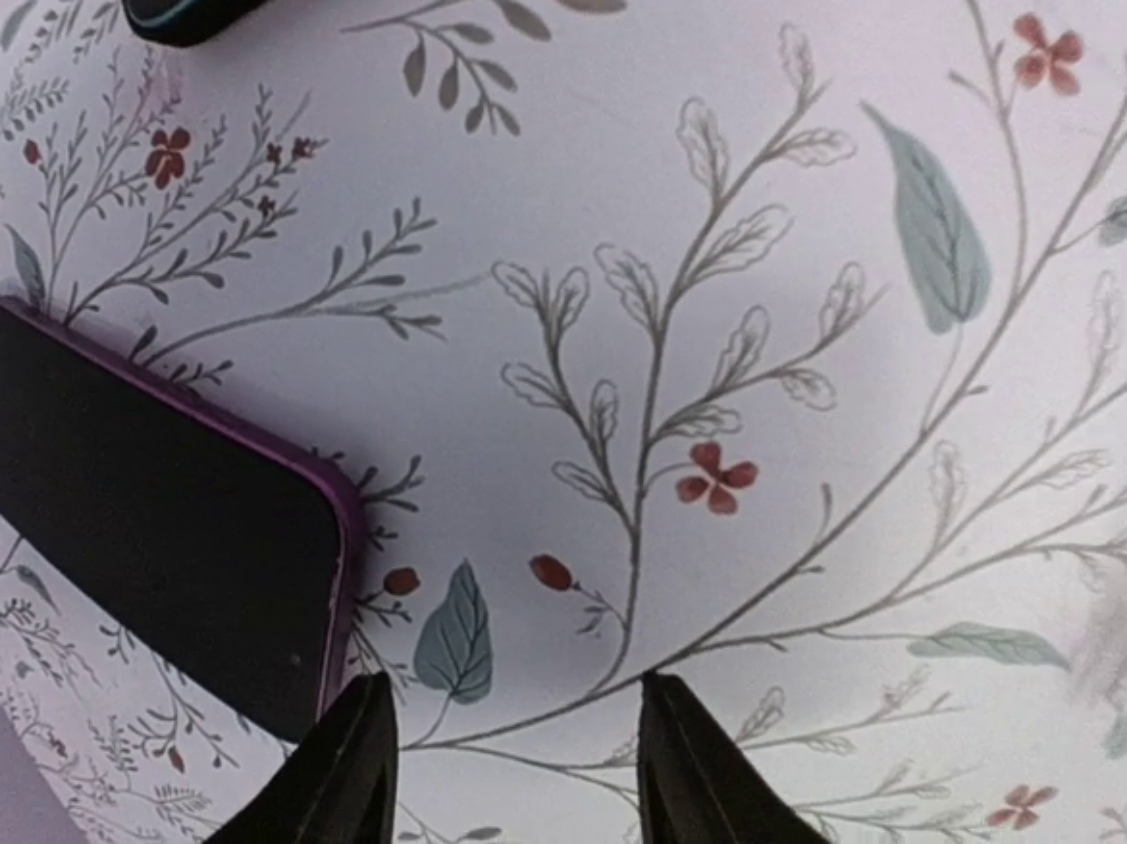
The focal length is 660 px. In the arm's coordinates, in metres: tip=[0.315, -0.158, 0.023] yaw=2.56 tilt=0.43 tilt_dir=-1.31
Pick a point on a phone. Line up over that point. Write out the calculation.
Phone: at (209, 534)
Spot straight below the gripper: (554, 640)
Gap right in the image ~ -0.071 m
Gap up in the image ~ 0.013 m
Image right, in the arm's axes = (cos(yaw), sin(yaw)) = (cos(2.56), sin(2.56)) = (-0.836, 0.549)
Image up, in the arm's axes = (-sin(yaw), cos(yaw)) = (-0.549, -0.836)
Move = gap right * image right + gap up * image up = -0.071 * (-0.836, 0.549) + 0.013 * (-0.549, -0.836) = (0.052, -0.050) m
Target = tip + move = (0.315, -0.158) + (0.052, -0.050) = (0.367, -0.208) m
Distance to move = sqrt(0.052**2 + (-0.050)**2) = 0.072 m
Lined up to begin with (within 0.02 m)? 0.072 >= 0.02, so no
